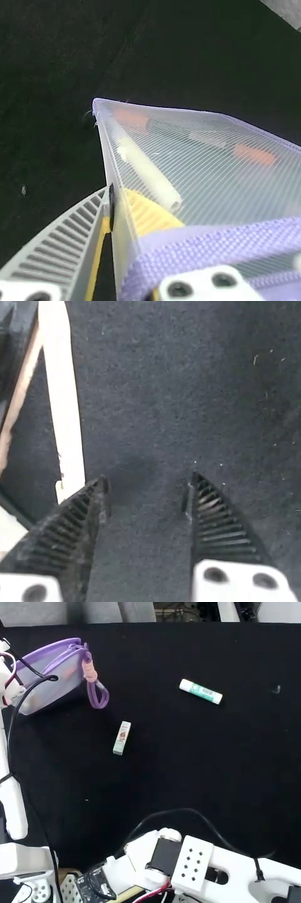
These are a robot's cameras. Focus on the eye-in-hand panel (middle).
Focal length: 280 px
- further back: pixel x=294, y=516 or pixel x=78, y=347: Pixel x=294, y=516
- depth reading for pixel x=92, y=521: 11.0cm
- the pale wooden strip seen at x=61, y=395 vs pixel x=267, y=581 nearer: Pixel x=267, y=581
- pixel x=274, y=310 z distance from camera: 11.4cm
- estimated 3D distance, pixel x=27, y=334 to the pale wooden strip seen at x=61, y=395: 2.7cm
